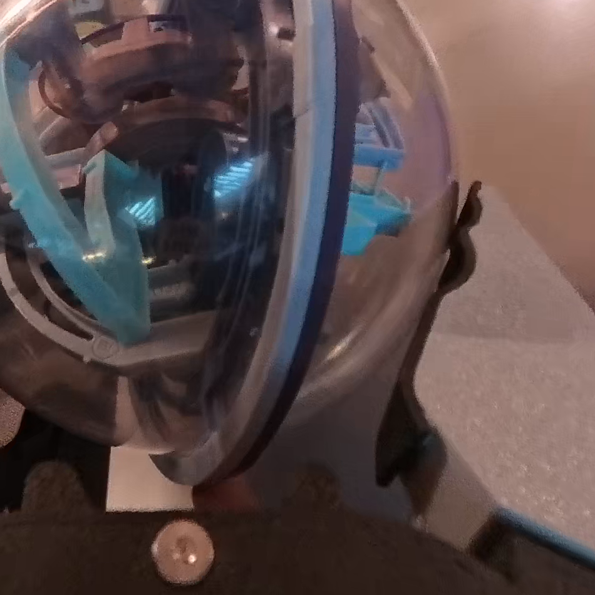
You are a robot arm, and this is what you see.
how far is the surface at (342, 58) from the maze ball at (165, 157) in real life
4 centimetres
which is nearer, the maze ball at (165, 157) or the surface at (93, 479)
the maze ball at (165, 157)
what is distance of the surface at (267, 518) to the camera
6 centimetres
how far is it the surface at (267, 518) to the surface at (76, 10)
10 centimetres
